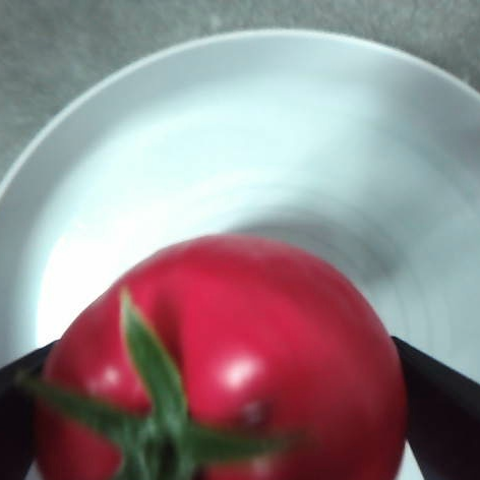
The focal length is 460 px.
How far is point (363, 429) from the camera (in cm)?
7.4
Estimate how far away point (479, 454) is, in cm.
8.3
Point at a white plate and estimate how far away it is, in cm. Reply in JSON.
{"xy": [333, 144], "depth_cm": 14.1}
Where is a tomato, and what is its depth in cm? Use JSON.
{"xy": [281, 351], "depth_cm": 7.1}
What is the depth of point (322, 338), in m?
0.07
